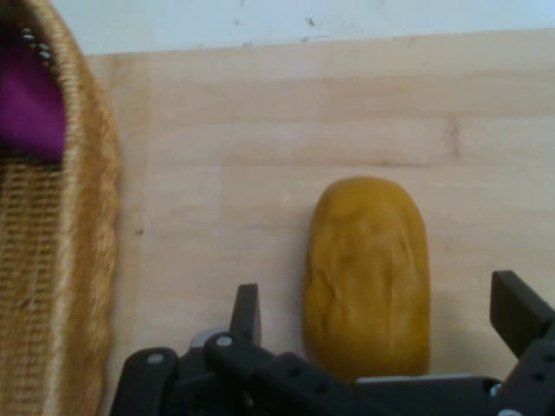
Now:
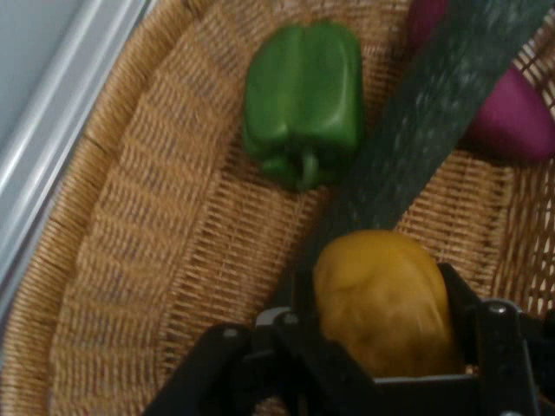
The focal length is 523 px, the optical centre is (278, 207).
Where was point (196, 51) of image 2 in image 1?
out of view
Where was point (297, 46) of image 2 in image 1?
out of view
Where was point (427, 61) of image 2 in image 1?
out of view
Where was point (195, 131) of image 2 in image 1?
out of view
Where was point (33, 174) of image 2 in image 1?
out of view
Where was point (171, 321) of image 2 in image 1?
out of view
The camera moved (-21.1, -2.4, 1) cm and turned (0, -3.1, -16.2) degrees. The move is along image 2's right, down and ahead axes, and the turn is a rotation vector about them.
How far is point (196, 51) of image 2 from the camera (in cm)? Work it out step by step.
Match in image 1: out of view, so can't triangulate
Depth ≈ 29.9 cm
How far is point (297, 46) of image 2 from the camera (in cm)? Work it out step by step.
Match in image 1: out of view, so can't triangulate
Depth ≈ 27.0 cm
